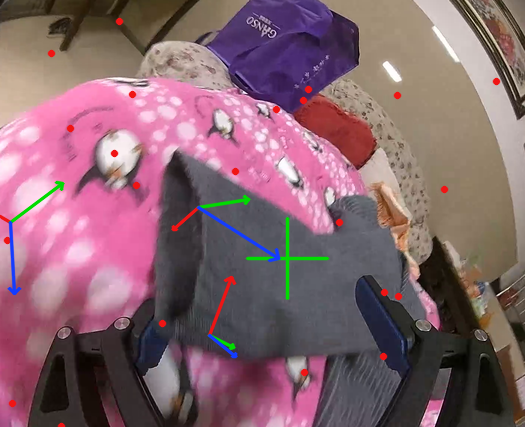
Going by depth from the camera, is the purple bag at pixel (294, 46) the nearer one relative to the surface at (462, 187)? yes
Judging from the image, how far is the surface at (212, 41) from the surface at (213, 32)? 3.6 in
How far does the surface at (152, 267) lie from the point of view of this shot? 4.2 in
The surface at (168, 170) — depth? 5.5 in
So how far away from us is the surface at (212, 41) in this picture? 21.5 in
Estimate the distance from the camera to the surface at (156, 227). 4.7 in
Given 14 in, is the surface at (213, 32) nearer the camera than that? no
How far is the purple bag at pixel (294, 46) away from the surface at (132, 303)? 23.5 in
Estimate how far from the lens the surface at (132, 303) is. 3.5 in
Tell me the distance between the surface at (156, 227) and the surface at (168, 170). 1.6 in
